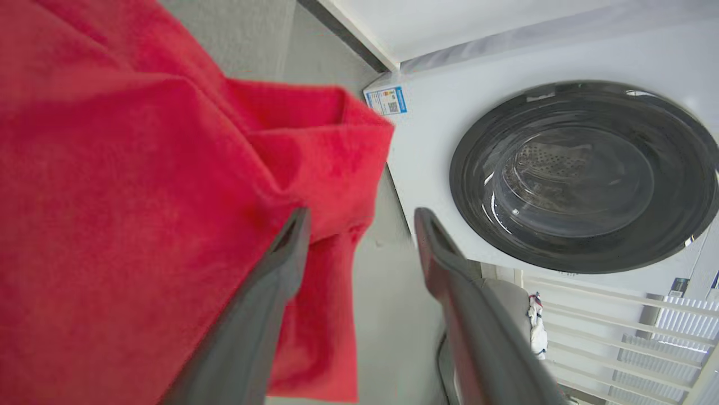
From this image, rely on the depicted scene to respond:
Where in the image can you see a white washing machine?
[583, 175]

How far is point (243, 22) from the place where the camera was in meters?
0.150

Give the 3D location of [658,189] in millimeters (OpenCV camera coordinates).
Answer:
(537, -18, 465)

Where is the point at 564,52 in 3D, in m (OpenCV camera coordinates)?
(0.324, -0.231, 0.418)

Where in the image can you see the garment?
[140, 196]

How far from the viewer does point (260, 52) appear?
161 mm

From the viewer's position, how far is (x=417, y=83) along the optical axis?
1.880ft

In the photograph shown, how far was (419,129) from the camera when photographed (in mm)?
633

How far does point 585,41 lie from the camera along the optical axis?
1.312 ft

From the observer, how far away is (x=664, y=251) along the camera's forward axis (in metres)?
0.508

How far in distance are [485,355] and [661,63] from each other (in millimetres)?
548

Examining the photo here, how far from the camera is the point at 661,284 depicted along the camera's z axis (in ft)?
1.832

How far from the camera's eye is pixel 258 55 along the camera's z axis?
6.31 inches
